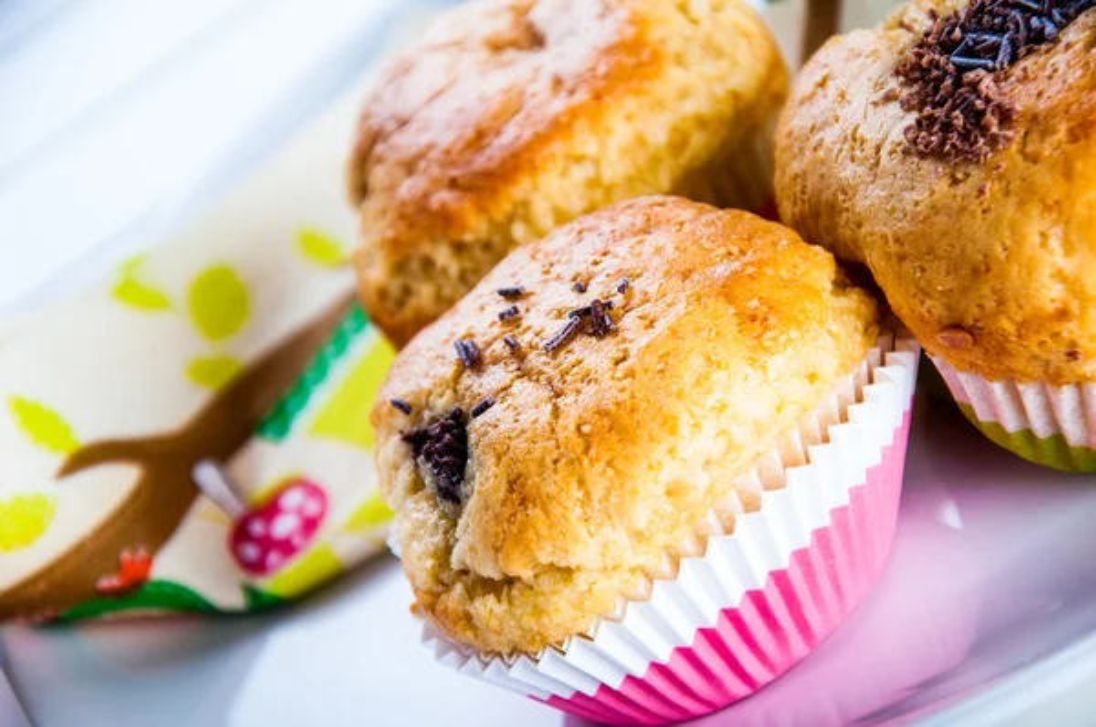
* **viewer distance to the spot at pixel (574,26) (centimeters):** 24.0
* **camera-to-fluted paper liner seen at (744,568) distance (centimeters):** 19.3
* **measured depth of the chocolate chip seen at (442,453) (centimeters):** 19.6
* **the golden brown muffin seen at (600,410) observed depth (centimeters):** 18.5
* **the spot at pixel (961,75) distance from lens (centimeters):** 18.8
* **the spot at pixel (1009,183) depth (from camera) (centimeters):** 17.9
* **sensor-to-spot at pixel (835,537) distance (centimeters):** 20.0
